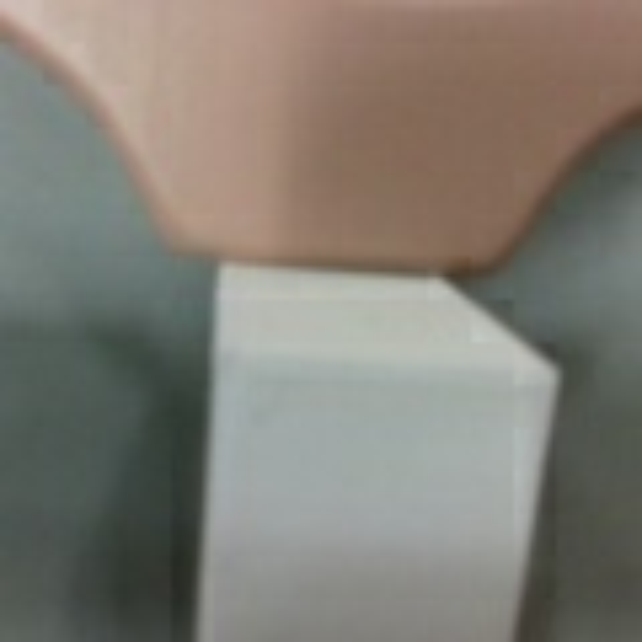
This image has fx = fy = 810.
**Question:** Along the optical axis, what's the offset from the spot at pixel (387, 270) to the spot at pixel (526, 612)? Tell me briefly.
**Answer:** Around 0.027 meters deeper.

**Question:** From the viewpoint of this shot, is the spot at pixel (136, 564) under 0.05 meters away? Return a boolean.
**Answer:** False

**Question:** Please report the distance between the lens and the spot at pixel (500, 307). Answer in a sentence.
**Answer:** That's 0.089 meters.

**Question:** Tell me the distance between the camera and the spot at pixel (280, 436). Answer in a sentence.
**Answer:** It's about 0.048 meters away.

**Question:** distance from camera to the spot at pixel (66, 446)? Tell me briefly.
**Answer:** Roughly 0.088 meters.

**Question:** What's the depth of the spot at pixel (179, 270) in this frame? Answer in a sentence.
**Answer:** I'd say 0.085 meters.

